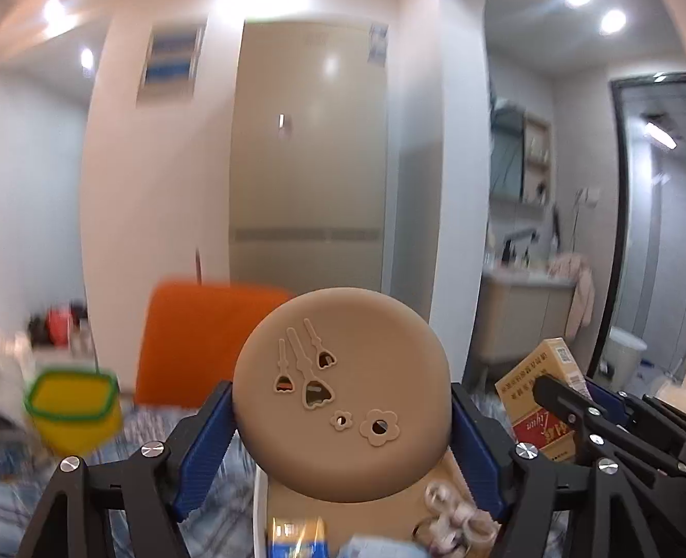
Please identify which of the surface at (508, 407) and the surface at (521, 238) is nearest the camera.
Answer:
The surface at (508, 407)
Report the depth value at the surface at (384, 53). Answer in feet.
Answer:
Roughly 3.1 ft
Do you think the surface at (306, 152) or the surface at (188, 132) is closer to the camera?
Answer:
The surface at (306, 152)
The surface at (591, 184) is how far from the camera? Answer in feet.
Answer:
Roughly 4.9 ft
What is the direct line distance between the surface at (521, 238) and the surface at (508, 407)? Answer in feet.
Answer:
Roughly 5.9 ft
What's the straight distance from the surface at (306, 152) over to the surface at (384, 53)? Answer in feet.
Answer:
Roughly 1.6 ft
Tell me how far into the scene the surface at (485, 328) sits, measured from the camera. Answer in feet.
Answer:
Roughly 4.6 ft
